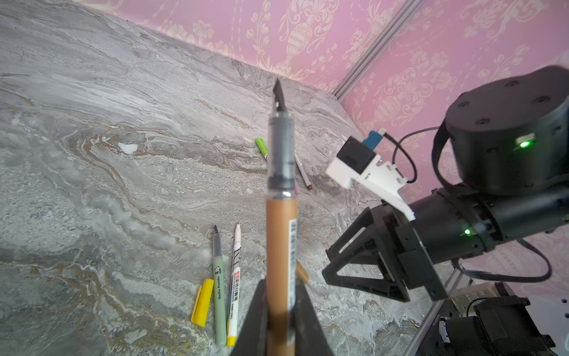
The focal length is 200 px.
As seen in the photo, which lies farther from the camera: pixel x=349, y=281 or the tan pen near x=281, y=234? Tell me briefly.
Answer:
Farther: pixel x=349, y=281
As seen in the photo, which lies farther from the camera: pixel x=477, y=315 or pixel x=277, y=268? Tell me briefly.
Answer:
Farther: pixel x=477, y=315
As seen in the photo, which lies farther from the camera: pixel x=53, y=107 or pixel x=55, y=212? Tell me briefly.
Answer:
Farther: pixel x=53, y=107
As seen in the photo, which lies farther from the camera: pixel x=161, y=135 or pixel x=169, y=299? Tell me briefly.
Answer:
Farther: pixel x=161, y=135
